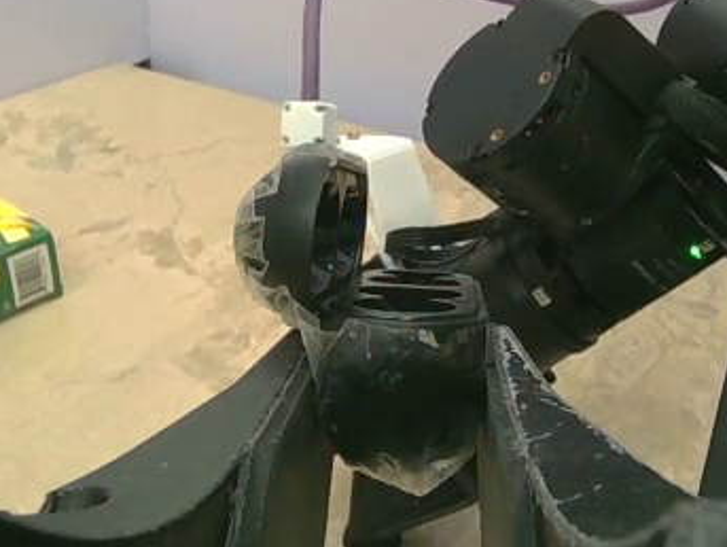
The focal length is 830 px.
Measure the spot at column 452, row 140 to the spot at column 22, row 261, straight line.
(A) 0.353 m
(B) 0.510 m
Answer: (A)
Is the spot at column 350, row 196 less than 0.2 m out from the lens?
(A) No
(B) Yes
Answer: (B)
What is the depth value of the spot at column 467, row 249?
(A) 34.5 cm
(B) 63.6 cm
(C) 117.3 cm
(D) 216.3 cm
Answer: (A)
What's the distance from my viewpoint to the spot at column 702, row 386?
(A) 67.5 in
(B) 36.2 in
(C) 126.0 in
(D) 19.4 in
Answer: (D)
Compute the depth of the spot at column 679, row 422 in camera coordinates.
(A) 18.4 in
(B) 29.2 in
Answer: (A)
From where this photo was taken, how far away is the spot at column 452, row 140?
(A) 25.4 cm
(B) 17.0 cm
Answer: (A)
